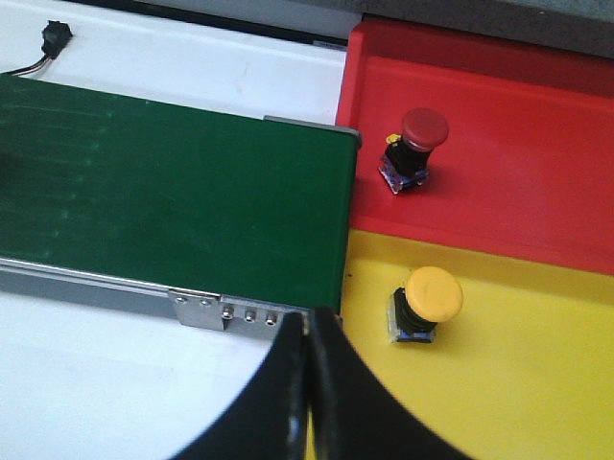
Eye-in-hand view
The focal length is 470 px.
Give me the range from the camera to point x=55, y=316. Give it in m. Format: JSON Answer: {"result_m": 0.356}
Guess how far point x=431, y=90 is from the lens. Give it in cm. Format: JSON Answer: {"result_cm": 50.1}
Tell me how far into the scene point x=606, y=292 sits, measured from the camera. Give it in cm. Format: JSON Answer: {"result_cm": 38.4}
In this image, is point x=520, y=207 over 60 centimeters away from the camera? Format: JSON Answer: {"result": false}
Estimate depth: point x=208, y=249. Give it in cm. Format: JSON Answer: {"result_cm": 31.7}
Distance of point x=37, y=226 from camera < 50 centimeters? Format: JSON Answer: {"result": true}
